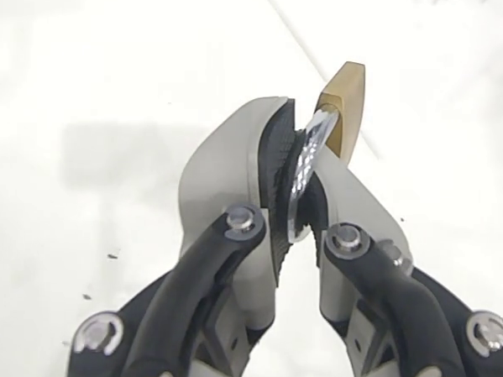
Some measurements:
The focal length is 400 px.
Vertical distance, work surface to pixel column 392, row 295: 17 cm
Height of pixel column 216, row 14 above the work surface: 0 cm
